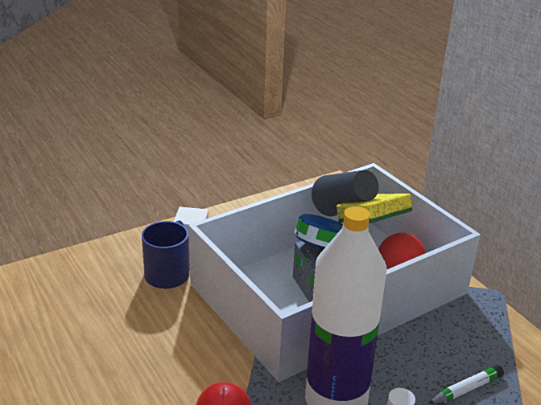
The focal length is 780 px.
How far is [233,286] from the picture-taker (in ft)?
3.793

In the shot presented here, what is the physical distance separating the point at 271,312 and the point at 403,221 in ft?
1.311

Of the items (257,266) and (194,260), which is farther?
(257,266)

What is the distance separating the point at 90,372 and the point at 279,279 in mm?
352

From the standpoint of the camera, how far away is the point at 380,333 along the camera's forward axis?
120.9cm

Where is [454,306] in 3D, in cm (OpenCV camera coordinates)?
(29.8, 16.9, 127.1)

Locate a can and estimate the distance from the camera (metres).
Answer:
(316,230), 1.206 metres

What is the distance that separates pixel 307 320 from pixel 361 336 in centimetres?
12.3

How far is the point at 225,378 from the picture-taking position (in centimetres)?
112.3

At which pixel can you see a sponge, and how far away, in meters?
(381, 206), 1.241 meters

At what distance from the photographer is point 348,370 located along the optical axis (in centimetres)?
101.0

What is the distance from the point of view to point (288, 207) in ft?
4.367

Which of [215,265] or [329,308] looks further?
[215,265]

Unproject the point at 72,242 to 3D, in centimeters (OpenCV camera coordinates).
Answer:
(-67.0, 13.5, 264.9)

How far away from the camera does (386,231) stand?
4.681ft

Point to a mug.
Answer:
(166, 259)

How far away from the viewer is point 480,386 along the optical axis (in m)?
1.118

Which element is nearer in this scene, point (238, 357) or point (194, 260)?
point (238, 357)

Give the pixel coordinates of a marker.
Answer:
[468,384]

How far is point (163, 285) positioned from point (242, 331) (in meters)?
0.183

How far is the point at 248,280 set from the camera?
111.9 centimetres
